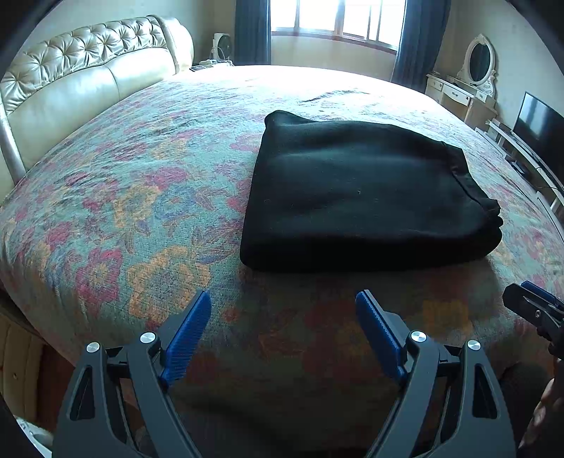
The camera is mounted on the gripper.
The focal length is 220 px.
Check the photo: how much farther is the bed at x=105, y=211 than the point at x=161, y=356?

about 154 millimetres

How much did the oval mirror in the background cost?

The photo doesn't show the price of the mirror, so I can't tell.

Report the depth value at the point at x=420, y=345.

about 62 millimetres

Estimate the distance that separates the point at x=330, y=172 and the bed at x=105, y=211.

about 286 millimetres

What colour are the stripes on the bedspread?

It's floral, not striped

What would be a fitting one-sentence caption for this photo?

A gripper with blue-padded fingers faces a dark folded cloth on a floral-covered bed.

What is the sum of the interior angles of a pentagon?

540 degrees

